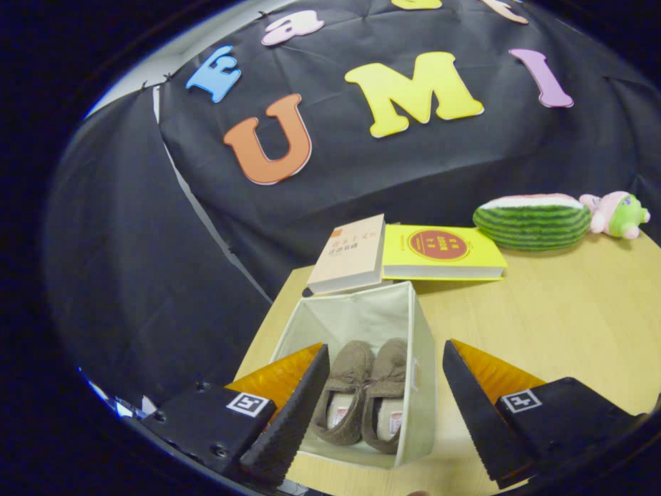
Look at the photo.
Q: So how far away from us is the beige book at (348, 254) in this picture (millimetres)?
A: about 529 millimetres
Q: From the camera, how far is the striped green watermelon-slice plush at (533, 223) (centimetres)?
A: about 33.3 centimetres
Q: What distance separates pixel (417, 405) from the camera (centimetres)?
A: about 15.5 centimetres
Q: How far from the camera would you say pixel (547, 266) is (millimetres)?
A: about 327 millimetres
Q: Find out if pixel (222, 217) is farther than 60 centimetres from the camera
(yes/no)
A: yes
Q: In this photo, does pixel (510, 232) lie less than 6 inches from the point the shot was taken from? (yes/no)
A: no
